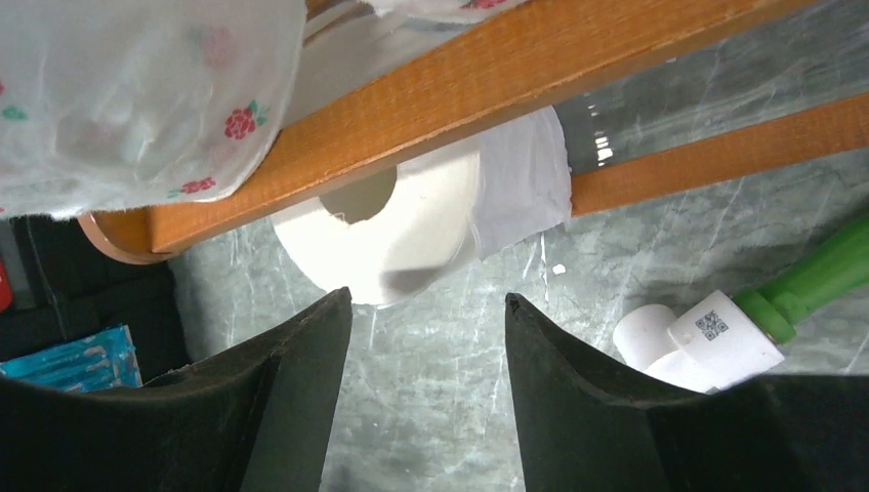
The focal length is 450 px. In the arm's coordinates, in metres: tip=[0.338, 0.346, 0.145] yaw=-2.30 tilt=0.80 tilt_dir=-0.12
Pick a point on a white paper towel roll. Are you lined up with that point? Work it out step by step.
White paper towel roll: at (375, 238)
Spot straight below the gripper: (435, 294)
Gap right in the image ≈ -0.022 m
Gap up in the image ≈ 0.018 m
Image right, in the arm's axes = (cos(yaw), sin(yaw)) = (cos(-2.30), sin(-2.30)) = (-0.666, -0.746)
Image up, in the arm's axes = (-sin(yaw), cos(yaw)) = (0.746, -0.666)
Move = gap right × image right + gap up × image up = -0.022 × (-0.666, -0.746) + 0.018 × (0.746, -0.666) = (0.028, 0.004) m
Target = tip + move = (0.338, 0.346) + (0.028, 0.004) = (0.366, 0.350) m
Length of the move = √(0.028² + 0.004²) = 0.028 m
Lined up (within 0.02 m)? 0.028 ≥ 0.02, so no
